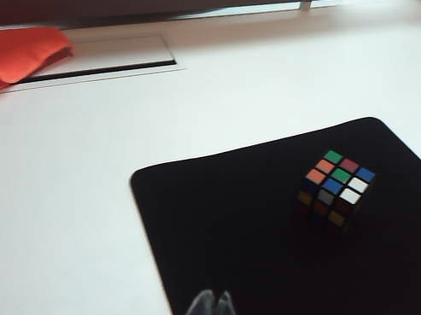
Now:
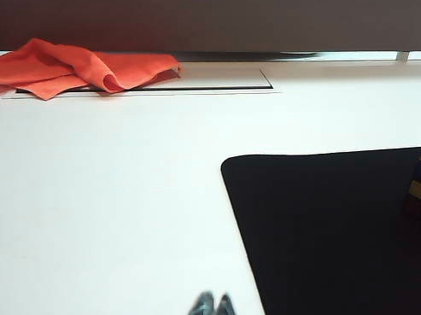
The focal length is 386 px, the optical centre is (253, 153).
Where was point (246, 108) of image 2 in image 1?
[150, 96]
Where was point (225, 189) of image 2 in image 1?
[136, 209]
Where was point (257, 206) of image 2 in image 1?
[167, 227]
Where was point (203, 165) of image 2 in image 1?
[111, 182]
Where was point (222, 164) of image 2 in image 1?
[130, 179]
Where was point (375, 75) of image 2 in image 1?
[279, 34]
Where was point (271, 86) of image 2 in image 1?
[174, 61]
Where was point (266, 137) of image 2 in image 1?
[172, 136]
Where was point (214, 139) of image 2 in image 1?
[120, 145]
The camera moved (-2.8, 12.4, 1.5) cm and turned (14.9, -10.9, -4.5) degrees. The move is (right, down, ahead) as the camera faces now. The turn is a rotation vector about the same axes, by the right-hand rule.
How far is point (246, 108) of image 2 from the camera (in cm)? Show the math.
Match in image 1: (150, 96)
Lens distortion: small
With the camera's turn undone = (150, 96) rotated by (-14.9, 10.9, 4.5) degrees = (227, 193)
Disparity in y = 193 - 108 = 85 px
Pixels from centre = 193 - 153 = 40 px
Depth = (focal length × move down - pixels from centre × move ahead) / disparity = (386 × 12.4 - 40 × 1.5) / 85 = (4786.4 - 60) / 85 = 4726.4 / 85 = 55.6 cm
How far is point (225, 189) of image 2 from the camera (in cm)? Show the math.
Match in image 1: (136, 209)
Lens distortion: small
With the camera's turn undone = (136, 209) rotated by (-14.9, 10.9, 4.5) degrees = (199, 306)
Disparity in y = 306 - 189 = 117 px
Pixels from centre = 306 - 153 = 153 px
Depth = (focal length × move down - pixels from centre × move ahead) / disparity = (386 × 12.4 - 153 × 1.5) / 117 = (4786.4 - 229.5) / 117 = 4556.9 / 117 = 38.9 cm
